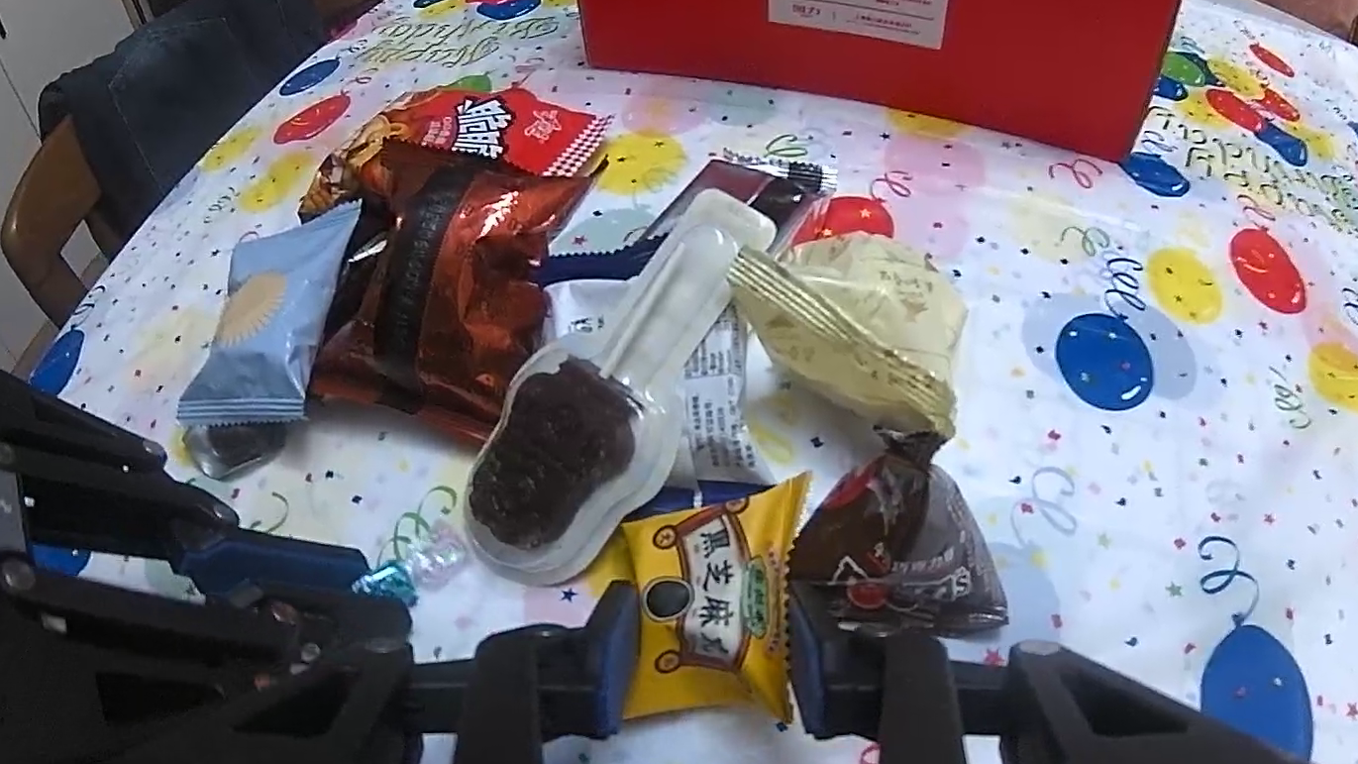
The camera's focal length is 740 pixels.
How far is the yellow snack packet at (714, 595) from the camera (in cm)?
15.8
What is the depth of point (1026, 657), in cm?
8.7
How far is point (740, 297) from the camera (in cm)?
19.4
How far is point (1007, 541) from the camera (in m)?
0.195
